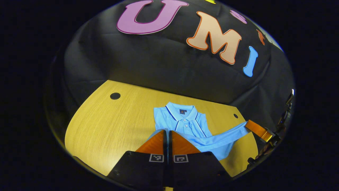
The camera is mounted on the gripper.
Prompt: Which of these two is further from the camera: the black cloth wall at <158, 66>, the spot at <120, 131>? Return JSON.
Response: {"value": "black cloth wall at <158, 66>"}

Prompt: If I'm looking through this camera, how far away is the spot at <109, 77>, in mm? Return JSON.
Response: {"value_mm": 387}

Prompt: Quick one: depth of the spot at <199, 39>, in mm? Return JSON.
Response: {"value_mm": 270}

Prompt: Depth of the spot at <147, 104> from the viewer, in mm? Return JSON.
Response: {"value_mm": 372}

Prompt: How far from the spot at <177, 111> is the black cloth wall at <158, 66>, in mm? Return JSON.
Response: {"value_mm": 246}

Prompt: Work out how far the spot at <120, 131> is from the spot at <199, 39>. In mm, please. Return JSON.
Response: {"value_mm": 503}

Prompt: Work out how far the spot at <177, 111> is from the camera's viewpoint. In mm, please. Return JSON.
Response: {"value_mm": 367}

